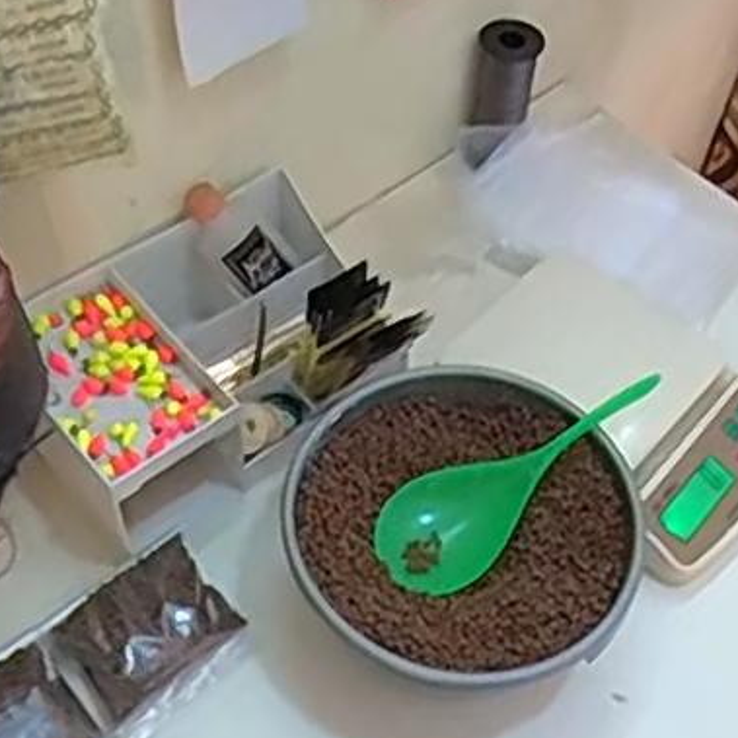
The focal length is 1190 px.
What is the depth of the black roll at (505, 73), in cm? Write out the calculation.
Endpoints: (514, 18), (499, 126)
Actual span ≈ 8.4 cm
Span in pixels = sqrt((514 - 499)^2 + (126 - 18)^2) = 109 px
Depth = focal length * actual span / span in pixels = 1190 * 8.4 / 109 = 91.7 cm
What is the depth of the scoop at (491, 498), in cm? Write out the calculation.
Endpoints: (432, 597), (657, 373)
Actual span ≈ 18.4 cm
Span in pixels = sqrt((657 - 432)^2 + (597 - 373)^2) = 317 px
Depth = focal length * actual span / span in pixels = 1190 * 18.4 / 317 = 69.1 cm
